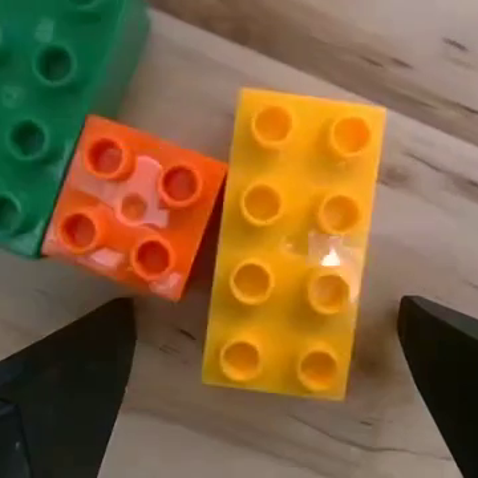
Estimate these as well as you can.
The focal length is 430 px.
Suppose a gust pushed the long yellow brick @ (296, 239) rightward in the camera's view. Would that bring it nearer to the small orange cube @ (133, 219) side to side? no
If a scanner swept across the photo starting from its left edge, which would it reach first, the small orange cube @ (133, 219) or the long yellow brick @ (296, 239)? the small orange cube
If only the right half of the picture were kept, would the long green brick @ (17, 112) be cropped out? yes
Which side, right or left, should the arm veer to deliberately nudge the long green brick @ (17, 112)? left
